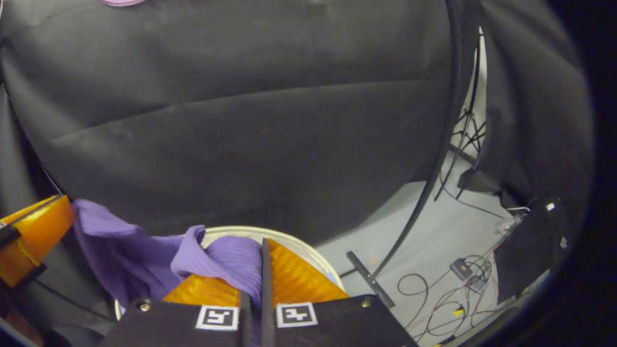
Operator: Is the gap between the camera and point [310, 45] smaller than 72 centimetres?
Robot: Yes
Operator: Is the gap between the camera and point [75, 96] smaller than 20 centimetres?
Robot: No
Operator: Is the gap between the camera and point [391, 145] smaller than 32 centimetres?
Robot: No
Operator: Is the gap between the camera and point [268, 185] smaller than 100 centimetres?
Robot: Yes
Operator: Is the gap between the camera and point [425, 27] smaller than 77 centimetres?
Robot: Yes
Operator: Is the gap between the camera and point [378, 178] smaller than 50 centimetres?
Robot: No
